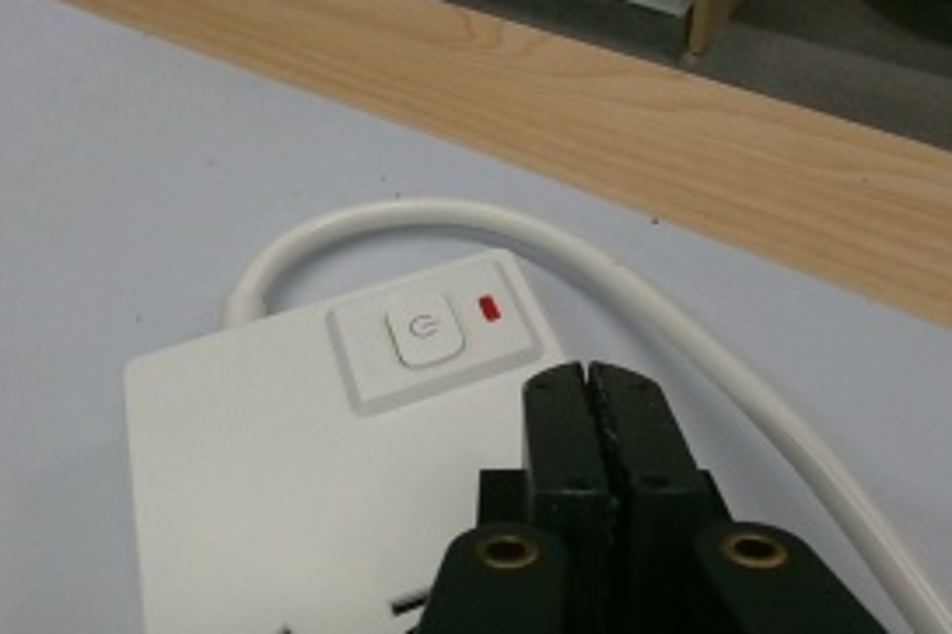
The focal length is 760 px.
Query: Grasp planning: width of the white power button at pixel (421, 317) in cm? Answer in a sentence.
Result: The span of the white power button at pixel (421, 317) from edge to edge is 1.3 cm.
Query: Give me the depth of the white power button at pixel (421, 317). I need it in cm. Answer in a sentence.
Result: Along the camera's viewing axis, the white power button at pixel (421, 317) is 15.5 cm out.
